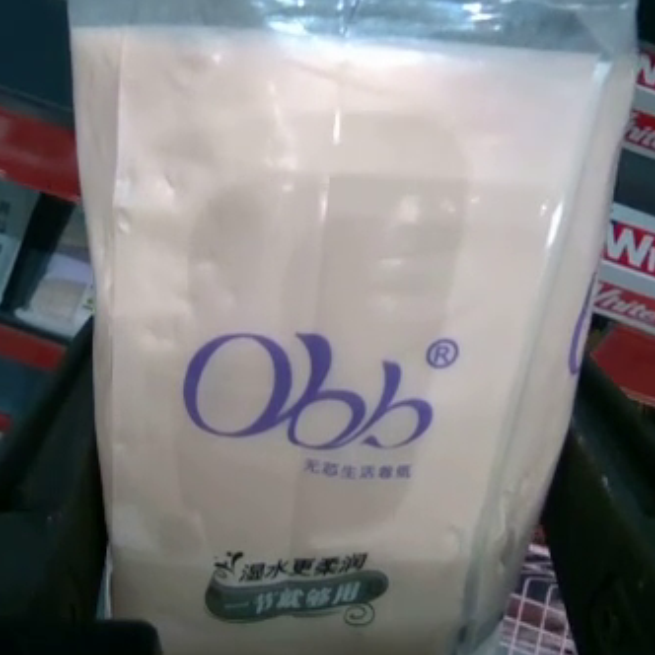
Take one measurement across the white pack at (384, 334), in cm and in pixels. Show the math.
Physical span ≈ 6.1 cm
Edges: (95, 334), (582, 334)
Apparent span = 582 − 95 = 487 px
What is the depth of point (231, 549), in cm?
8.5
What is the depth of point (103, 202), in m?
0.073
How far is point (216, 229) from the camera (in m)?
0.072
